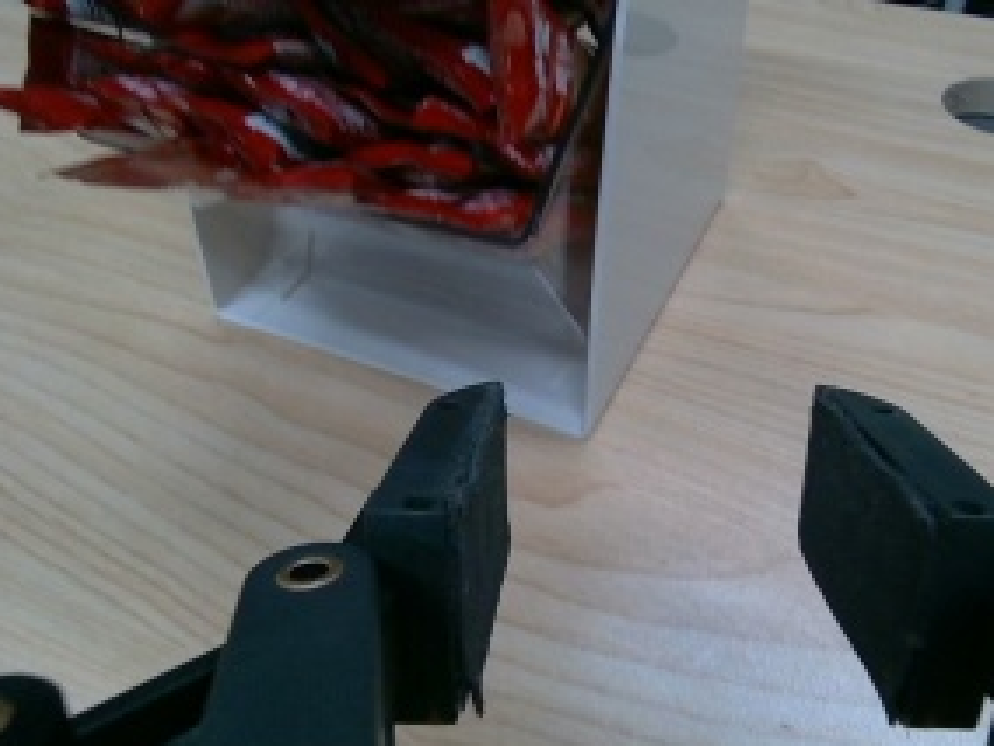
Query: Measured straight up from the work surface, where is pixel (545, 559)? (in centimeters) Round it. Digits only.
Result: 0
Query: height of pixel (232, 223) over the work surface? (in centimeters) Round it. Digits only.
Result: 3
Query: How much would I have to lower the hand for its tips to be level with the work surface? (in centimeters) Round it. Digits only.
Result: 8
